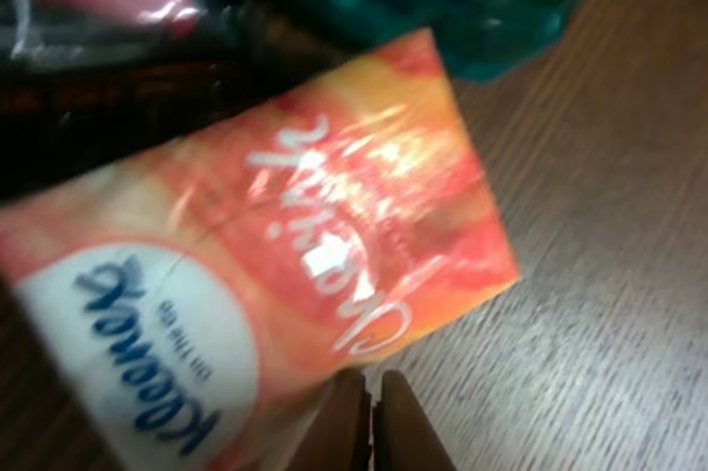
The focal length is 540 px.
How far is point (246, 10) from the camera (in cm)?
11.4
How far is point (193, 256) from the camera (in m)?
0.079
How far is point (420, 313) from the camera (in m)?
0.090
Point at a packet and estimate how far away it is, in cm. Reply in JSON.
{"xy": [236, 264], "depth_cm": 8.1}
